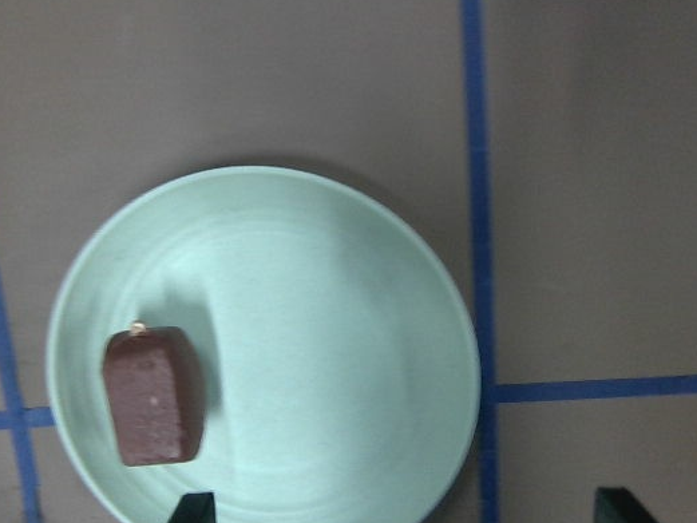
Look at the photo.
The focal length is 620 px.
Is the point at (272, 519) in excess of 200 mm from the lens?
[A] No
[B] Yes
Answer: [B] Yes
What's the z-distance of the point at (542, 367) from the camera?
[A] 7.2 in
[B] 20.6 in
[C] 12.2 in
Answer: [C] 12.2 in
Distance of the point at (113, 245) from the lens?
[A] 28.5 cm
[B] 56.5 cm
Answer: [A] 28.5 cm
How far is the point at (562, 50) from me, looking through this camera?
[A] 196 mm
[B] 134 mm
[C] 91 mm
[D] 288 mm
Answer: [D] 288 mm
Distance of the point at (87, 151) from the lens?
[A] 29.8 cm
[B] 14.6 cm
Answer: [A] 29.8 cm
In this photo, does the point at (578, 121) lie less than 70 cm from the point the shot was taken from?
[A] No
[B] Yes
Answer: [B] Yes
